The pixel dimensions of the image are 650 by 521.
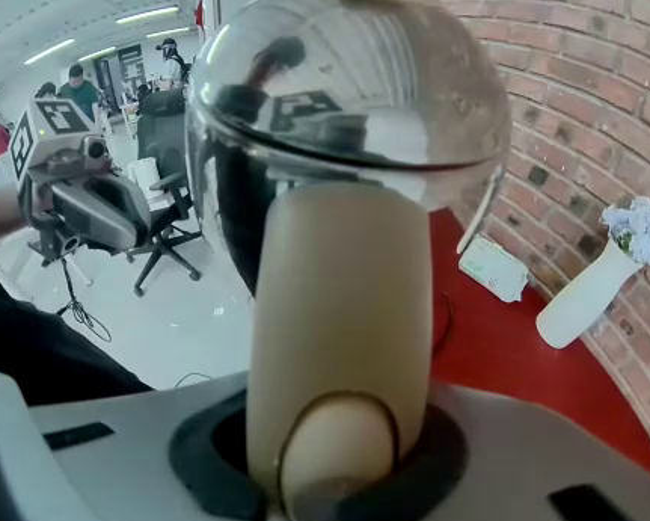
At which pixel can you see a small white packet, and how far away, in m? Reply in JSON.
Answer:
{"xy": [496, 268], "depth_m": 0.430}

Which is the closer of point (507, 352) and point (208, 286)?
point (507, 352)

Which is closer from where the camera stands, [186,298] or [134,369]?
[134,369]

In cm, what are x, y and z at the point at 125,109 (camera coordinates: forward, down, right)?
(269.3, -260.2, -349.0)

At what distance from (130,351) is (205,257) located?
2.509ft

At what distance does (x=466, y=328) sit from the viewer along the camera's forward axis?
38.3 centimetres

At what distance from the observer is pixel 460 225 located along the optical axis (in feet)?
1.997

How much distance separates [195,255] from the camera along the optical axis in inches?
58.18

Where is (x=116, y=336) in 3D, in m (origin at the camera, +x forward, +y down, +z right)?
(1.036, 0.467, -1.233)

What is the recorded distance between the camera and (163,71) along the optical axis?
6.329 ft

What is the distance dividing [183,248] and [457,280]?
5.635 feet

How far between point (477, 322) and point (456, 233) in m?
0.285

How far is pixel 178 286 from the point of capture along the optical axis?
4.271ft

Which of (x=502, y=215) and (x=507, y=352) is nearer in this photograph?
(x=507, y=352)

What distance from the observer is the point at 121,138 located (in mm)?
2970

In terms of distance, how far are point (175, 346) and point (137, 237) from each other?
3.921 ft

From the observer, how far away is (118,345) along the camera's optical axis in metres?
1.004

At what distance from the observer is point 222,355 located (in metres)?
1.049
